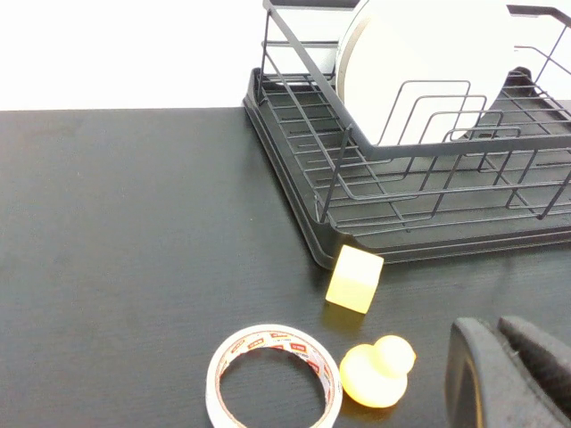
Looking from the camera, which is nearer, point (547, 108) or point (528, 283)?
point (528, 283)

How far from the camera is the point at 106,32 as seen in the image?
0.588 metres

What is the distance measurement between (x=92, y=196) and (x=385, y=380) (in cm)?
32.3

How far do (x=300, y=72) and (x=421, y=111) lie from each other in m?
0.174

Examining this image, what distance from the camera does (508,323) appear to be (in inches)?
4.23

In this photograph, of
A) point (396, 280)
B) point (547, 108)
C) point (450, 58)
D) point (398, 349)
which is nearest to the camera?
point (398, 349)

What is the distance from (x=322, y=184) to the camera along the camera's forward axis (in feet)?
1.848

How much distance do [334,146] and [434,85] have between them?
0.423ft

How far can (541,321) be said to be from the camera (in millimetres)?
476

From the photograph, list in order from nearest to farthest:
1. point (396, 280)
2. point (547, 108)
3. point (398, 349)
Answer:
point (398, 349) → point (396, 280) → point (547, 108)

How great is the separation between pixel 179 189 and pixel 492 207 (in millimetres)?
326

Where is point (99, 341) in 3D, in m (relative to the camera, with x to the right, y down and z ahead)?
(-0.136, 0.089, 0.402)

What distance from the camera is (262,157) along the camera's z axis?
0.614 m

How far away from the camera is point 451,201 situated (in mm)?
567

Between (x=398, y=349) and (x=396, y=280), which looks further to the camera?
(x=396, y=280)

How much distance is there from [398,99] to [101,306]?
1.245 ft

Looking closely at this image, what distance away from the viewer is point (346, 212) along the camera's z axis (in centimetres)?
53.0

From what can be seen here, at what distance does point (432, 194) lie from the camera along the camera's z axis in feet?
1.727

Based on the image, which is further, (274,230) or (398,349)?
(274,230)

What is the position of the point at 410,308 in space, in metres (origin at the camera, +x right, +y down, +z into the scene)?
(0.111, 0.076, 0.468)

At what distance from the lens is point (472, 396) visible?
0.311 ft

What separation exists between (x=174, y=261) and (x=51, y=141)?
222 mm

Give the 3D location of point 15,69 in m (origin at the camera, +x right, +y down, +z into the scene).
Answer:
(-0.287, -0.164, 0.585)
